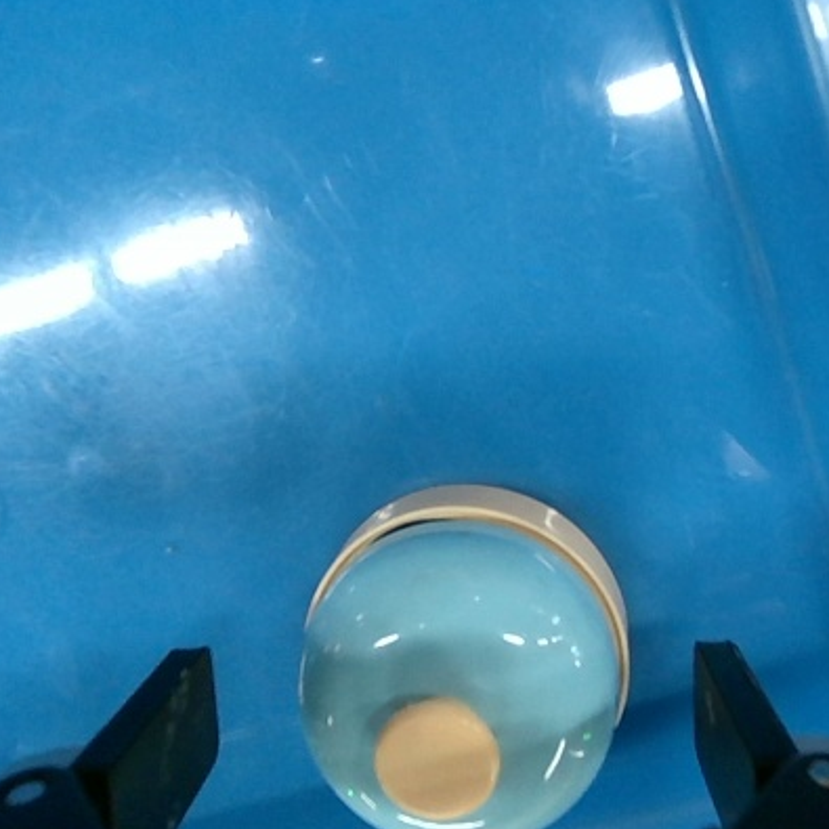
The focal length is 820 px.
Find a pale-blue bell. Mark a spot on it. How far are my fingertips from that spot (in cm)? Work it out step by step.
Where the fingertips would meet: at (454, 659), depth ≈ 16.4 cm
Pale-blue bell: at (462, 666), depth ≈ 13.5 cm
Ahead = object depth − fingertip depth = 13.5 − 16.4 = -2.9 cm
Right of the fingertips ≈ 0.3 cm
Down from the fingertips ≈ -0.9 cm
Straight-line distance = √(ahead² + right² + down²) = √((-2.9)² + 0.3² + (-0.9)²) = 3.1 cm
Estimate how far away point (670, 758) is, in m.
0.170
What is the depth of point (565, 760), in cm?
13.9
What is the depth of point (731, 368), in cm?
15.7
